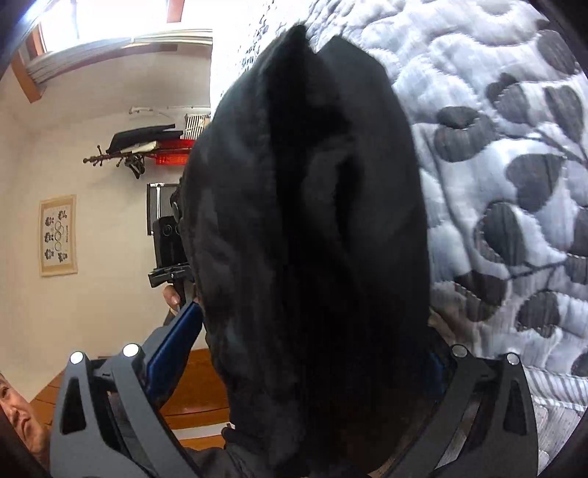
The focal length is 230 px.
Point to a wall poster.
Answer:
[58,235]

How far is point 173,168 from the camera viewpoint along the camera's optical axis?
220.1cm

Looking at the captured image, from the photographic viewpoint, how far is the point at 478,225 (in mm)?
65

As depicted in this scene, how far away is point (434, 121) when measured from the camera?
72mm

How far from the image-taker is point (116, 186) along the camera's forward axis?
6.101 feet

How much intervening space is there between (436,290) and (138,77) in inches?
116.18

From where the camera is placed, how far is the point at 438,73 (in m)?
0.060

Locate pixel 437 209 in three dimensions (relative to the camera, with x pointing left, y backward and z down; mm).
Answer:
(-61, -81, -13)

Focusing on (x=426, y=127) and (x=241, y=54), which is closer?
(x=426, y=127)

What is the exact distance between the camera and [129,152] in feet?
5.587

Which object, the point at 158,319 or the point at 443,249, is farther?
the point at 158,319

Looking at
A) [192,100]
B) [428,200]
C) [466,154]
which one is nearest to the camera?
[466,154]

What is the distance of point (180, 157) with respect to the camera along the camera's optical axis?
2092 mm

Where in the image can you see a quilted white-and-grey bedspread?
(506, 165)

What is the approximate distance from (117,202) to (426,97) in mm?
2709

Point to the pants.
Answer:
(318, 245)

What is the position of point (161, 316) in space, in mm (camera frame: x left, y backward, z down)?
(1426, -2023, 813)

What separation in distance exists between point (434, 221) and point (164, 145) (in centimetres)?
251.2

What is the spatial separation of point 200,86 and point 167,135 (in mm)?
852

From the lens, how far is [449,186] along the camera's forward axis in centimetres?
7.3
